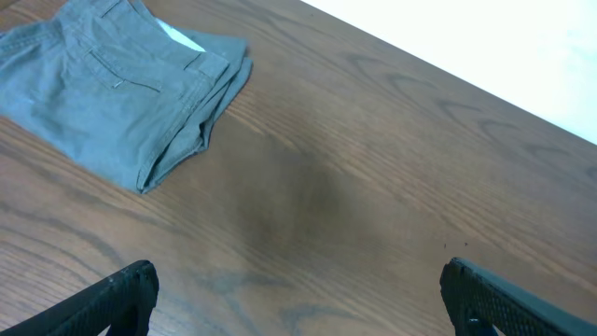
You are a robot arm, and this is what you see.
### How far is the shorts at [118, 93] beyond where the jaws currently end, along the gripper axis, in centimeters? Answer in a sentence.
Measured along the approach axis, the fingertips are short of the shorts at [118, 93] by 34.9 cm.

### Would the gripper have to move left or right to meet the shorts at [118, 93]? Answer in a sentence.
Measured against the claw, the shorts at [118, 93] lies left.

